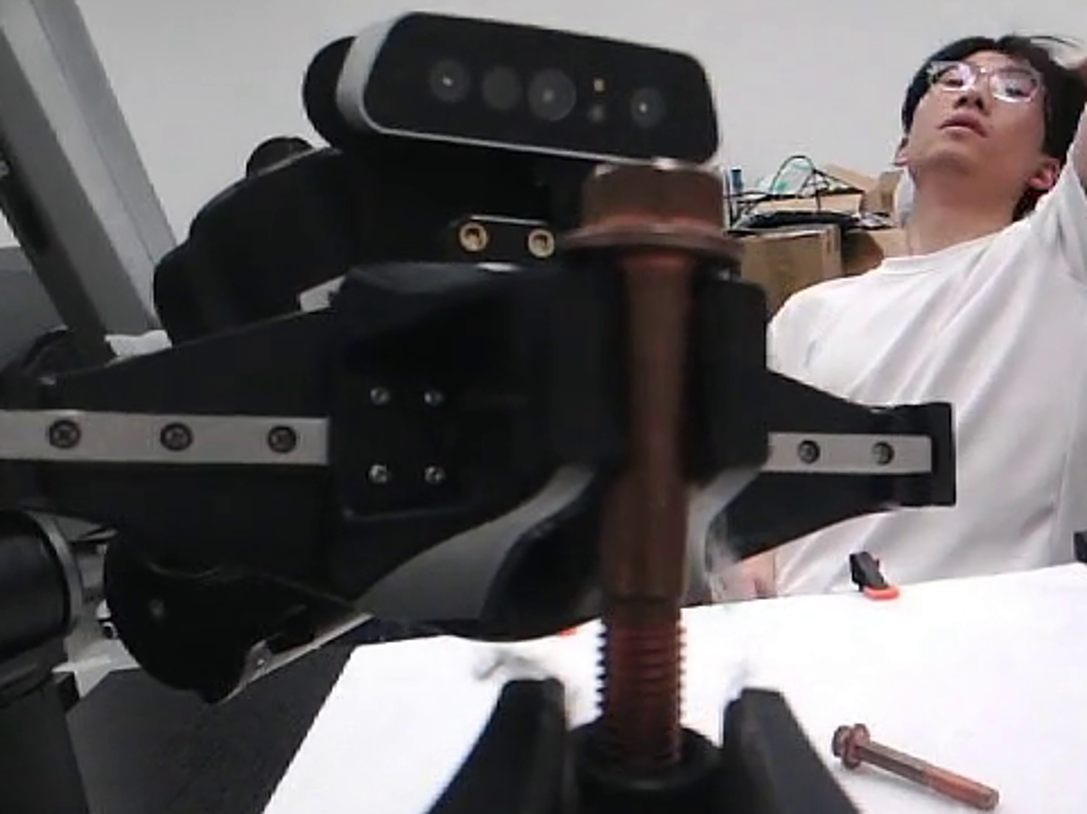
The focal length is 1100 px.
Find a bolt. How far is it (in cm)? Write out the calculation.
Pixel: (855, 749)
Edges: (835, 737), (985, 810)
Size in pixels = √((985 − 835)² + (810 − 737)²) = 167 px
True size ≈ 6.9 cm
Distance from the camera = focal length × true size / size in pixels = 1100 × 6.9 / 167 = 45.4 cm
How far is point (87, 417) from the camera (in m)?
0.155
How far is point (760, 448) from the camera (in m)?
0.111
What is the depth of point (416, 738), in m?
0.560
